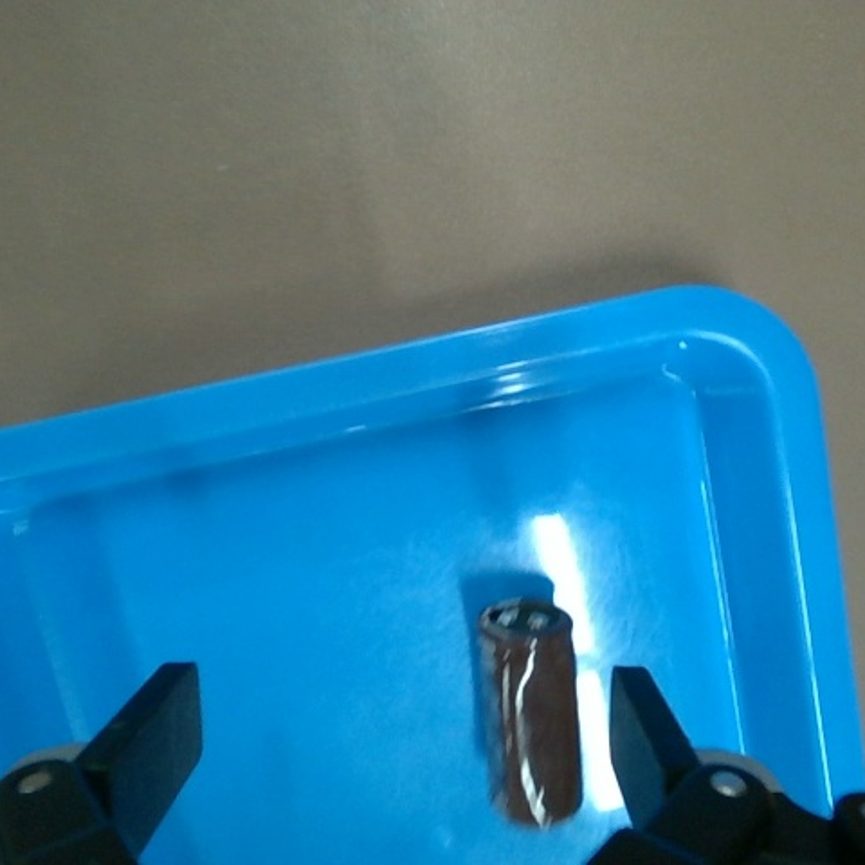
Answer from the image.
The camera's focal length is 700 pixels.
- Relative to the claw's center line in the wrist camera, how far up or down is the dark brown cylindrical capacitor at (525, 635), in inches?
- up 0.1 inches
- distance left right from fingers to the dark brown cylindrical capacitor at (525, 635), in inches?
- right 1.3 inches
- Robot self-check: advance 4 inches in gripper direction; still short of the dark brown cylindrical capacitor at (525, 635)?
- no
